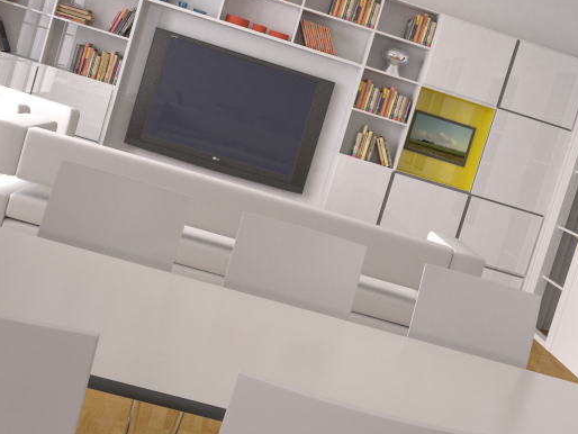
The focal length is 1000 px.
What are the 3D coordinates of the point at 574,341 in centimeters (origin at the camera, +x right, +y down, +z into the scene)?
(220, 96, 754)

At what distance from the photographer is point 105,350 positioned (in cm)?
225

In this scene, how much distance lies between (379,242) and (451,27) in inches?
165

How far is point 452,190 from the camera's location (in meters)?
9.03

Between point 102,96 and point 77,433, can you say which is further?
point 102,96

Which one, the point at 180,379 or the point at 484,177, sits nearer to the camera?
the point at 180,379

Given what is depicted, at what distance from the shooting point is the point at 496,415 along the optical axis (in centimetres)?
263

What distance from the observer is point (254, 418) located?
5.45ft

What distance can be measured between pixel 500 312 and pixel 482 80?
5.51 meters

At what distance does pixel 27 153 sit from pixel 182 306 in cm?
251

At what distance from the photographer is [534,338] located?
8410 mm

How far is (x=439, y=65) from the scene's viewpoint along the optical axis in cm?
888

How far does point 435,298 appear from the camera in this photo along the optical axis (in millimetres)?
3695

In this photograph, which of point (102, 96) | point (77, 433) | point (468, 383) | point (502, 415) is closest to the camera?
point (502, 415)

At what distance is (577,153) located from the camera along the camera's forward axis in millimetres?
8659

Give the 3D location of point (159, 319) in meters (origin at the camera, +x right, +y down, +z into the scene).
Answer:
(-0.33, 0.27, 2.64)

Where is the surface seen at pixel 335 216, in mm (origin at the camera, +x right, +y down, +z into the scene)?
(244, -3, 5189)

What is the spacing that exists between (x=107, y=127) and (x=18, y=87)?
80cm

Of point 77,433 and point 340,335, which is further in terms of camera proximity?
point 77,433

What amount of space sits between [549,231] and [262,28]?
314 cm

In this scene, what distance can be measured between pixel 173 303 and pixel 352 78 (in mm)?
6552

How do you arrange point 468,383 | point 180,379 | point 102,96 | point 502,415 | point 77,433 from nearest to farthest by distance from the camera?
point 180,379 < point 502,415 < point 468,383 < point 77,433 < point 102,96

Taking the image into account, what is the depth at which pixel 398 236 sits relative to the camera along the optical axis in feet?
17.1
